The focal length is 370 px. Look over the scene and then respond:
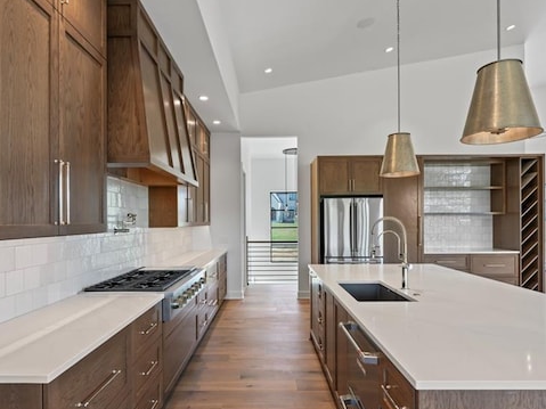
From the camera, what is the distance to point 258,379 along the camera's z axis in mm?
3052

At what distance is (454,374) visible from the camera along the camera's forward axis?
111cm

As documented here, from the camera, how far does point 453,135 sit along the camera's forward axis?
6.19 meters

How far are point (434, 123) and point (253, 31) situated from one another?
3619 millimetres

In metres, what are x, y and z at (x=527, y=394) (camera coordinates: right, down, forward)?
(0.76, 0.57, 1.12)

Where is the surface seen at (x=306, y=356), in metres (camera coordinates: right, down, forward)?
(0.32, 1.47, 3.56)

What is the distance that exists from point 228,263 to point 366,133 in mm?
3157

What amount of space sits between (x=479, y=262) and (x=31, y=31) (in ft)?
18.8

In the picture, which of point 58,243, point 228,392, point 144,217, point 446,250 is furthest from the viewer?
point 446,250

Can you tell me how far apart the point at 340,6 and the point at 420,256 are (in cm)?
349

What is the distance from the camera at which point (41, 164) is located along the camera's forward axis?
1547 millimetres

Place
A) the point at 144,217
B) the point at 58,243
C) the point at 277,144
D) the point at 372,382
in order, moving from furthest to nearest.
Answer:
the point at 277,144 → the point at 144,217 → the point at 58,243 → the point at 372,382

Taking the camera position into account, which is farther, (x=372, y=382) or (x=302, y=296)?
(x=302, y=296)

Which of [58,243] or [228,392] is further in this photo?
[228,392]

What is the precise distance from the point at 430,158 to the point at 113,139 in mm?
4695

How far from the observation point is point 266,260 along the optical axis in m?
10.7

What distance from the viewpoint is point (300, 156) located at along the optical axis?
6244 mm

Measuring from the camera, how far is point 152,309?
218 centimetres

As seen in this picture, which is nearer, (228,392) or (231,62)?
(228,392)

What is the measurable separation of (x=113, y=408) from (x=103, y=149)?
1375 mm

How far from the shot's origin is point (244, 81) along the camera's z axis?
5.72 meters

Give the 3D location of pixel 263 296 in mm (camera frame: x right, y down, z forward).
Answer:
(-159, 1568, 6244)

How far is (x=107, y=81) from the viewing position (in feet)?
7.60
